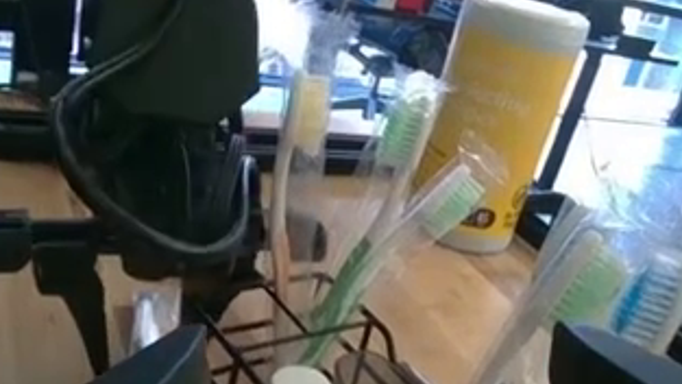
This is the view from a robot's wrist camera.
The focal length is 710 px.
Prompt: What's the camera depth reading for the spot at pixel x=371, y=365? In centimeters, please. Digits only.
Response: 28.4

Prompt: between the spot at pixel x=35, y=77 and the spot at pixel x=83, y=166 which is further from camera
Response: spot at pixel x=35, y=77

Prompt: Depth estimate for the spot at pixel x=408, y=180, please. In centimeters, please. Digits only.
Response: 29.0

